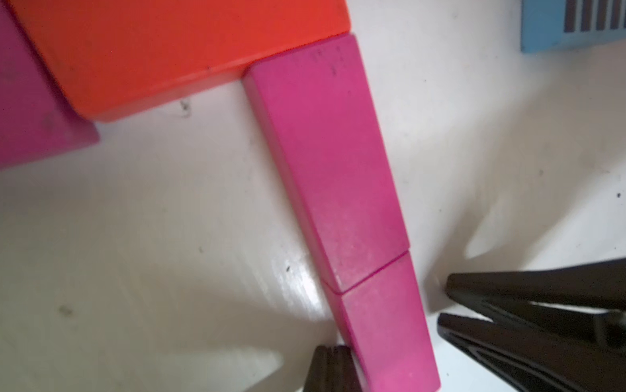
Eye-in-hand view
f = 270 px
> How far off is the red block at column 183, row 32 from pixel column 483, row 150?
106 millimeters
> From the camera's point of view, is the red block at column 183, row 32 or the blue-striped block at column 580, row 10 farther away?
the blue-striped block
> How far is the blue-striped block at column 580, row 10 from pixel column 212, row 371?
174 millimeters
